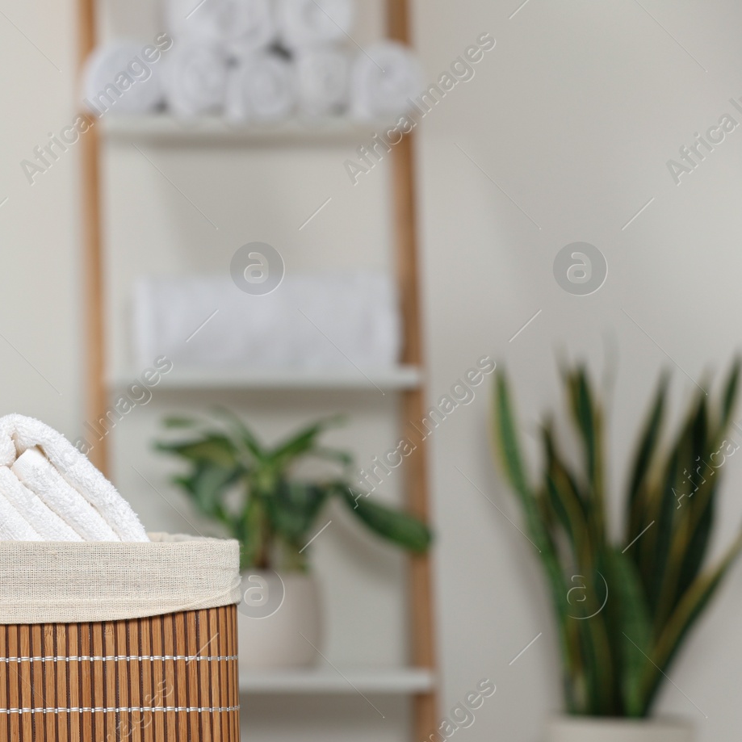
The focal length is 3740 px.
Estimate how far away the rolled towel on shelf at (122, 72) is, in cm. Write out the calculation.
Edge pixels: (82, 85), (161, 85)
Physical span ≈ 12.4 cm
Span in pixels = 161 - 82 = 79 px
Distance = focal length · physical span / span in pixels = 3740 · 12.4 / 79 = 587.0 cm
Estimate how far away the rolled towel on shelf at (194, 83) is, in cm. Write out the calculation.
Edge pixels: (194, 42), (194, 117)
Physical span ≈ 11.7 cm
Span in pixels = 117 - 42 = 75 px
Distance = focal length · physical span / span in pixels = 3740 · 11.7 / 75 = 583.4 cm
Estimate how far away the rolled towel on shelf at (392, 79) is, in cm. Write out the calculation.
Edge pixels: (386, 40), (386, 119)
Physical span ≈ 12.4 cm
Span in pixels = 119 - 40 = 79 px
Distance = focal length · physical span / span in pixels = 3740 · 12.4 / 79 = 587.0 cm
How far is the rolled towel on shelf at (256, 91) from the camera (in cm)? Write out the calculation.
Edge pixels: (226, 87), (295, 87)
Physical span ≈ 10.7 cm
Span in pixels = 295 - 226 = 69 px
Distance = focal length · physical span / span in pixels = 3740 · 10.7 / 69 = 580.0 cm
